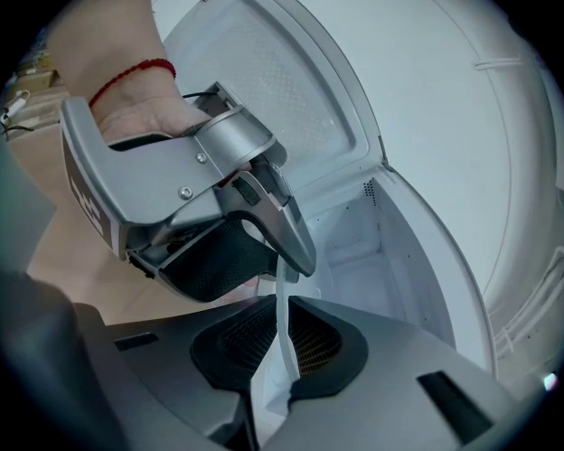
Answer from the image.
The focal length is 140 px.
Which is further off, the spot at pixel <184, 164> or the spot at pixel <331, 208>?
spot at pixel <331, 208>

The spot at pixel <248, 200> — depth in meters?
0.107

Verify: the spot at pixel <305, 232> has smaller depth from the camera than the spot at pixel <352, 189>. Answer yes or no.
yes

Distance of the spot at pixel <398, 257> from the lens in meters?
0.229

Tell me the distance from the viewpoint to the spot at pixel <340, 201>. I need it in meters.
0.220

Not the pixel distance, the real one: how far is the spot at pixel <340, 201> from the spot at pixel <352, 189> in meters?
0.029

